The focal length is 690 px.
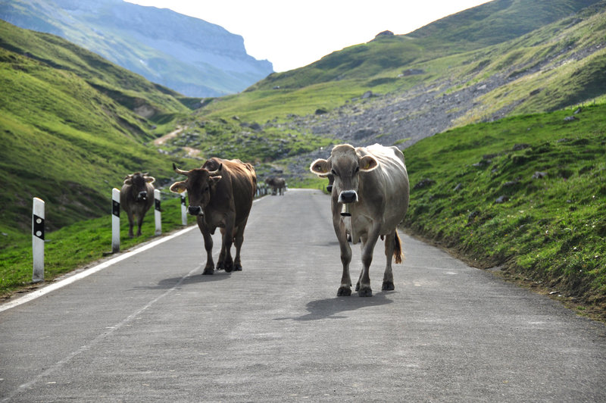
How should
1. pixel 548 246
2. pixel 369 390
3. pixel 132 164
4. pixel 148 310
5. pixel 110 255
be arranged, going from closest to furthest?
pixel 369 390 → pixel 148 310 → pixel 548 246 → pixel 110 255 → pixel 132 164

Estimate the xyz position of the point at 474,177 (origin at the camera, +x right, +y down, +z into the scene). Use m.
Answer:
(6.76, -0.94, 27.12)

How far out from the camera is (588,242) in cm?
1196

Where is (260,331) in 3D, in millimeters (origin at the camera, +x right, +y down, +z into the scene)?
(-453, 1400, 7414)

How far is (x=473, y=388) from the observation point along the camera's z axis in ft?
17.1

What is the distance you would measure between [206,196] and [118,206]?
183 inches

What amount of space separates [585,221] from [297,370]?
951 cm

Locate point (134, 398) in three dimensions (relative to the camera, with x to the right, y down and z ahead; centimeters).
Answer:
(-123, 143, 502)

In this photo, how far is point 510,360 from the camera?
6.14m

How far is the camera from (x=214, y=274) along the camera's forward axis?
42.3ft

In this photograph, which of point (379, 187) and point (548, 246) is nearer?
point (379, 187)

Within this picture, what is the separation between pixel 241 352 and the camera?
643 cm

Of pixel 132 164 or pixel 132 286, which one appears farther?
pixel 132 164

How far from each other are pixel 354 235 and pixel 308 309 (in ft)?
6.08

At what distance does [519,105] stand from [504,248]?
62.5 meters

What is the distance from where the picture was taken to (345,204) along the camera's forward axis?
991cm

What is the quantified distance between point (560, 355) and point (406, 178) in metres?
6.49

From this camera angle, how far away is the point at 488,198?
71.4ft

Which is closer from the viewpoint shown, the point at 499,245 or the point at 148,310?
the point at 148,310

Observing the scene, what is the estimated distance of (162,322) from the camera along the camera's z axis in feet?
26.4

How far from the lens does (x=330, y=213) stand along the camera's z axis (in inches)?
1288

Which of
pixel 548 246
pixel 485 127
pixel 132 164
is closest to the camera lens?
pixel 548 246

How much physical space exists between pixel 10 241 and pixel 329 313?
86.4 ft
